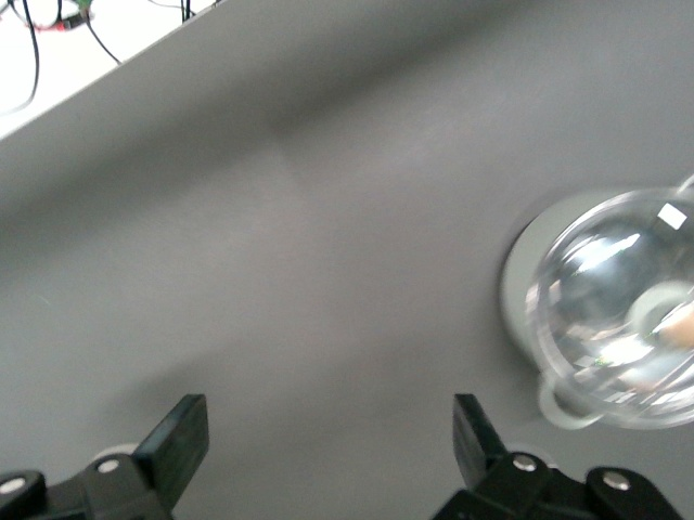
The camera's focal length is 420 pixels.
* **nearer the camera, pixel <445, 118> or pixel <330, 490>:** pixel <445, 118>
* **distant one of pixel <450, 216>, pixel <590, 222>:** pixel <450, 216>
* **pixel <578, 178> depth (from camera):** 539 mm
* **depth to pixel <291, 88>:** 565 mm
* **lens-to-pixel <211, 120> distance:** 583 mm
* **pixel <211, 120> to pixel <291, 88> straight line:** 121 mm
